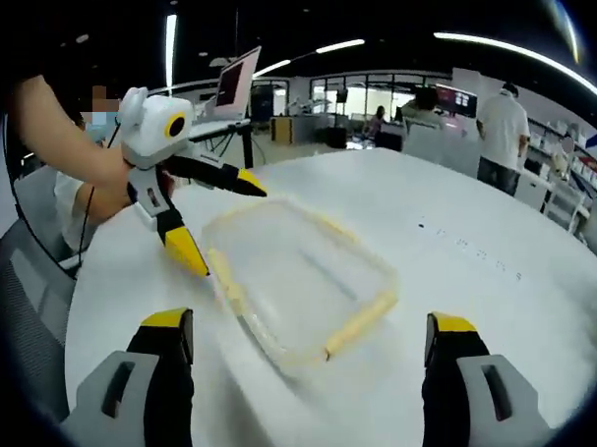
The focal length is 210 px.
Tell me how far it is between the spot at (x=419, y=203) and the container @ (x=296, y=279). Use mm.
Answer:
332 millimeters.
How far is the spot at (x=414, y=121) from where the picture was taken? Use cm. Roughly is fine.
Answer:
163 centimeters.
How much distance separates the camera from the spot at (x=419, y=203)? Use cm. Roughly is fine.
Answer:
40 centimeters.
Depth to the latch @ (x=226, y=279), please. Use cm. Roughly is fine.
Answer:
14 centimeters.
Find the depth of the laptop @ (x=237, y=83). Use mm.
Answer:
559 millimeters.
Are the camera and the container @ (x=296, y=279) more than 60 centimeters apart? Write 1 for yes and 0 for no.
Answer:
0
